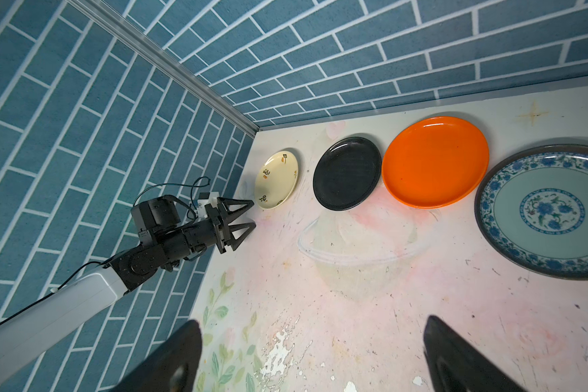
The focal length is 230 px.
When the teal-patterned plate near (550,198) is dragged toward the photo's centre, which side of it trails, right or left?
Answer: right
To get the orange plate near (436,157) out of the picture by the longest sideways route, do I slide it left or right?
Answer: left
To centre the orange plate near (436,157) in the shot, which way should the camera pan, left or right?
Answer: right
